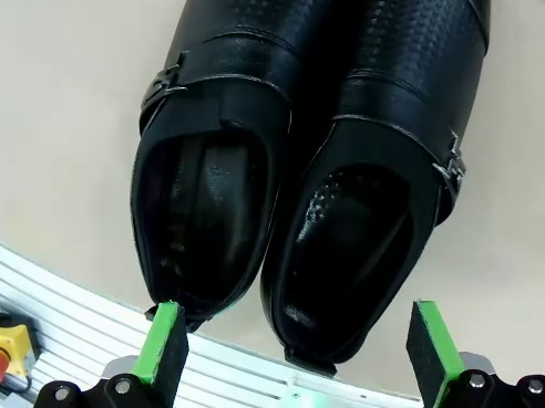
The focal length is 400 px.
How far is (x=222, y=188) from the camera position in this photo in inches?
6.65

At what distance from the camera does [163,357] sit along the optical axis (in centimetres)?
10.9

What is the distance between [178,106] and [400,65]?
3.69 inches

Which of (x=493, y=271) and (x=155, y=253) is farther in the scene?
(x=493, y=271)

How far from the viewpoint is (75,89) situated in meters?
0.248

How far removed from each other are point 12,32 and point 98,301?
33.9cm

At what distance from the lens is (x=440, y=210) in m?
0.177

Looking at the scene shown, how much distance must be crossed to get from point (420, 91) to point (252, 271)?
0.343 ft

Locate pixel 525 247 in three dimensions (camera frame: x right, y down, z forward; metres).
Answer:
(0.180, 0.031, 0.246)

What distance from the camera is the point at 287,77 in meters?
0.156

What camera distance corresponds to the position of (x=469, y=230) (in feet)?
0.812

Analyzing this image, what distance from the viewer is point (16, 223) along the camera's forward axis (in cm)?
28.7

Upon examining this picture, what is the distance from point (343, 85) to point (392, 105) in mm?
22

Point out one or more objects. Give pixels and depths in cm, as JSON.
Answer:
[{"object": "tan table", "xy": [38, 68], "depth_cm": 24.7}]

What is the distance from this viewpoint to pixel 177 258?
0.182m

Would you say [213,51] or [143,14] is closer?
[213,51]

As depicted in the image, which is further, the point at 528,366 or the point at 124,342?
the point at 124,342

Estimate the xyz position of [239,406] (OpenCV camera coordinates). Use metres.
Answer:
(-0.045, 0.268, 0.486)
